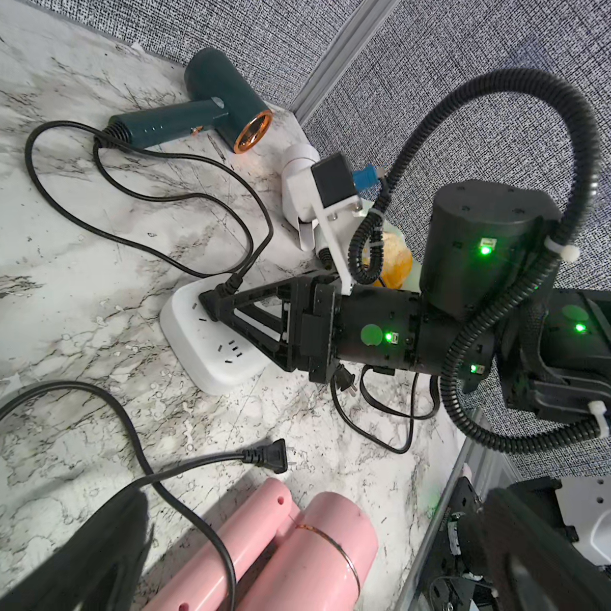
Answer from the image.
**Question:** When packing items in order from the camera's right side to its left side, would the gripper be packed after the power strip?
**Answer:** No.

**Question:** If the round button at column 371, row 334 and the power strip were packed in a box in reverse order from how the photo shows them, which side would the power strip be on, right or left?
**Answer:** Right.

